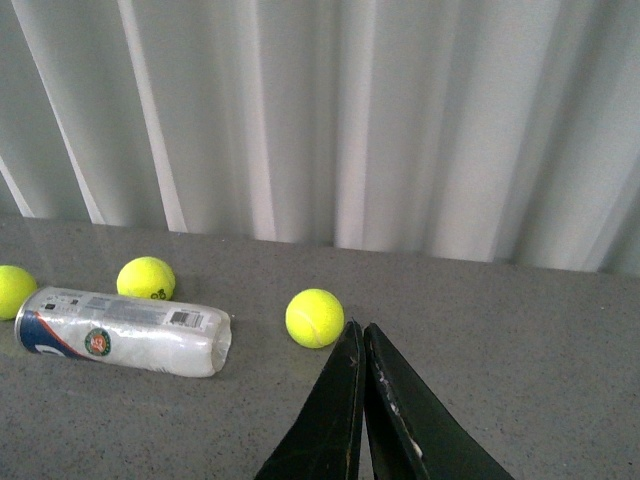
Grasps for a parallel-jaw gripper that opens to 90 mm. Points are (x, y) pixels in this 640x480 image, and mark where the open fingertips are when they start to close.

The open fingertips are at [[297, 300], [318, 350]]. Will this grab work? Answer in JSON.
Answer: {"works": true}

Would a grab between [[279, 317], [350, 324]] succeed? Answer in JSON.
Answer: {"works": true}

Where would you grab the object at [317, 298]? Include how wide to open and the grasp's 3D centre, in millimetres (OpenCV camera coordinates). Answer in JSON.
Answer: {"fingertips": [[280, 323], [349, 315]], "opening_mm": 82, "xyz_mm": [-6, 88, 471]}

